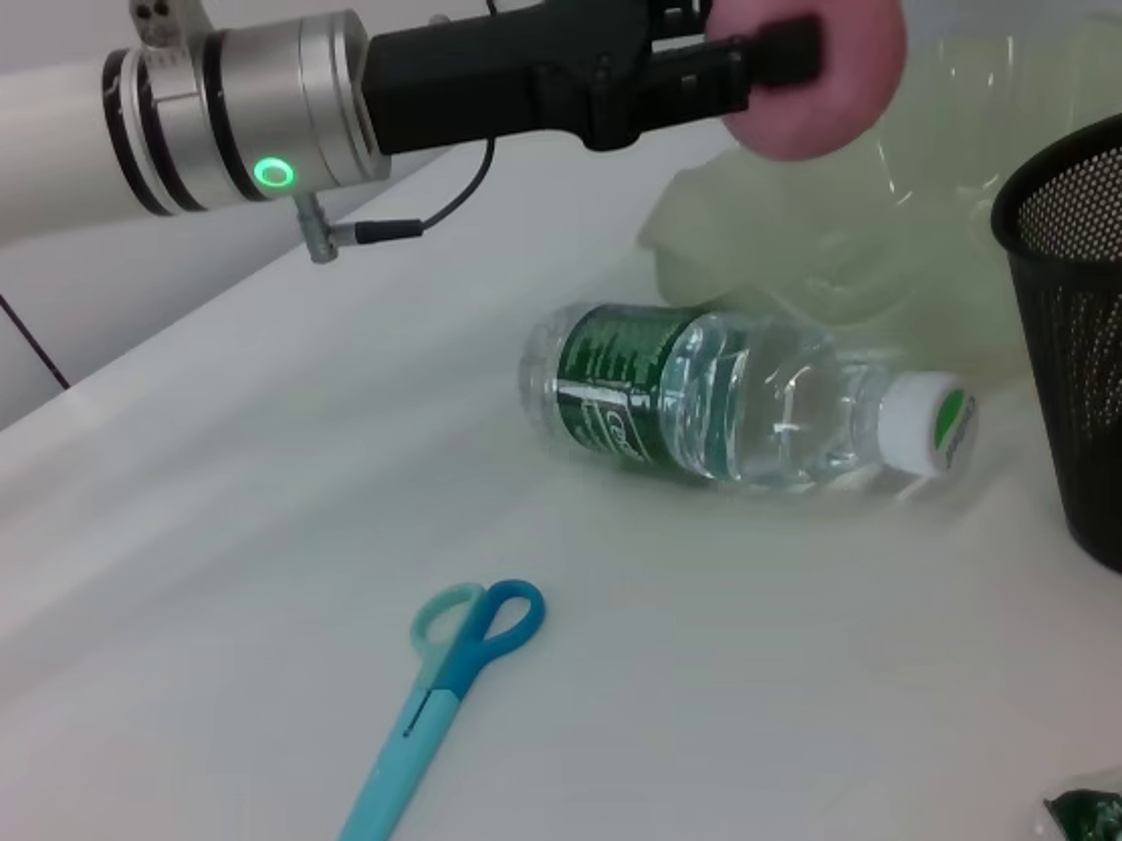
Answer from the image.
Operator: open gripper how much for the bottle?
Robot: 6.1 cm
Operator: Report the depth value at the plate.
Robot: 53.8 cm
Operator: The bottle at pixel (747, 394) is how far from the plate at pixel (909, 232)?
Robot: 17.9 cm
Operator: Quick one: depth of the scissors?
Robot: 40.2 cm
